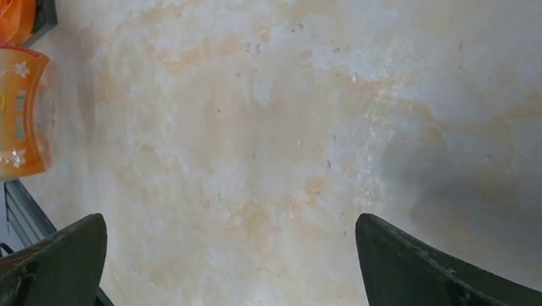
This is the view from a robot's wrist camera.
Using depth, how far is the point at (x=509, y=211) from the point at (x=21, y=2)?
43.3 centimeters
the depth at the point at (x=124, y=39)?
30.2 centimeters
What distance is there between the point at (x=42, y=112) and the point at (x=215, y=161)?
19.2 centimeters
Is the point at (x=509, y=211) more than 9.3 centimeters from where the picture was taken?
Yes
